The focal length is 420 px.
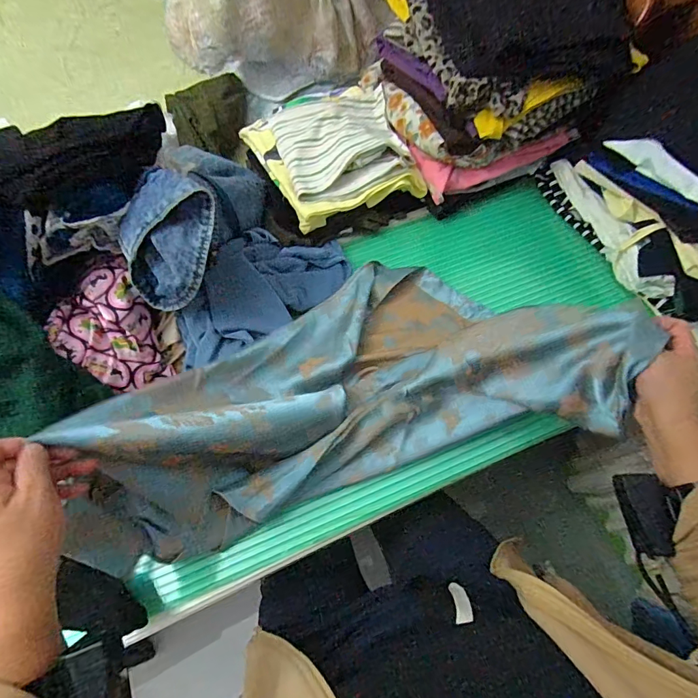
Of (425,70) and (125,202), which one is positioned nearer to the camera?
(125,202)

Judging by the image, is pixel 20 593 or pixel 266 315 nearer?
pixel 20 593

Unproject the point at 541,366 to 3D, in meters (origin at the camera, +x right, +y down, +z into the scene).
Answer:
(0.224, 0.021, 0.489)

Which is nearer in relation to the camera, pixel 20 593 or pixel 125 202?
pixel 20 593

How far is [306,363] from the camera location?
0.565 m

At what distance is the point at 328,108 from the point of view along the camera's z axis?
71.6 centimetres

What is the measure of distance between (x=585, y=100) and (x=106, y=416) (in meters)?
0.764

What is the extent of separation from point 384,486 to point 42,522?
0.342m

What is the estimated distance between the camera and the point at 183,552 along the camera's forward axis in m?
0.469

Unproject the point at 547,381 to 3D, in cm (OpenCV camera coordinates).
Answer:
(23.1, 3.8, 48.9)

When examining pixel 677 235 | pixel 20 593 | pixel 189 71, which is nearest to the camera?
pixel 20 593

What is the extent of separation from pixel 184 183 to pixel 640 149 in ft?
1.925

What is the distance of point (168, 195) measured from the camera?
0.483m

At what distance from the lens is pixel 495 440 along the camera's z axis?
0.524 meters

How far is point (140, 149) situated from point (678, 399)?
644 millimetres

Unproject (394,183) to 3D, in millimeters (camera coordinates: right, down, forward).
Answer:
(71, -256, 652)

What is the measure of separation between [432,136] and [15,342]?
599 mm

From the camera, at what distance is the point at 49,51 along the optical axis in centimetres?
103.3

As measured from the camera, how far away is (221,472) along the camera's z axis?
460 millimetres

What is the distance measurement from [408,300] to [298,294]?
167 mm

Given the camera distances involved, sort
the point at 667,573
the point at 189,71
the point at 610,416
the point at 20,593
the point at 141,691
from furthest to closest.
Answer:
1. the point at 189,71
2. the point at 141,691
3. the point at 610,416
4. the point at 667,573
5. the point at 20,593

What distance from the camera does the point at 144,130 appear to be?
0.509 metres

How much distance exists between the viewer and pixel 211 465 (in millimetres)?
452
